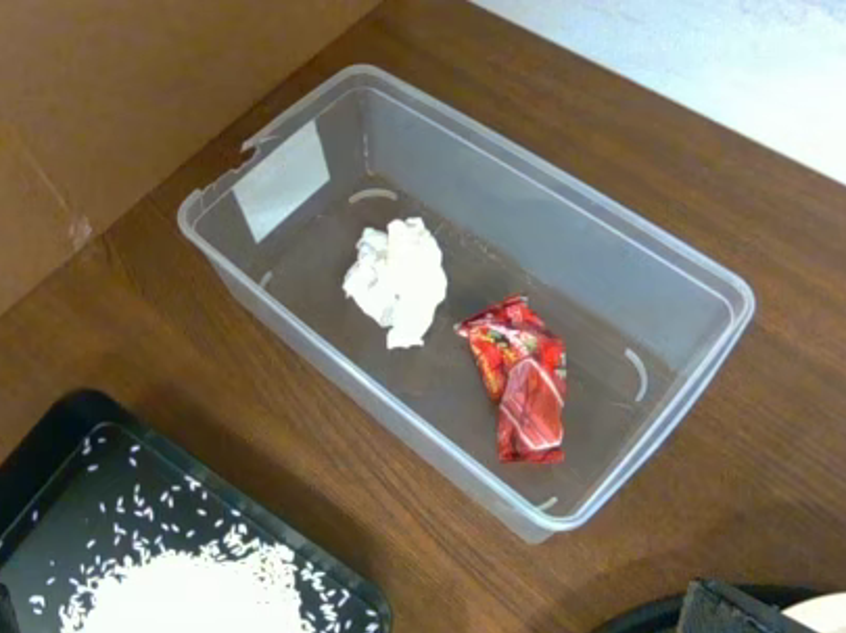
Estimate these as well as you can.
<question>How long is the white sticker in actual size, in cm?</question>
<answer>8.0 cm</answer>
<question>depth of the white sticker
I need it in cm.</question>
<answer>50.2 cm</answer>
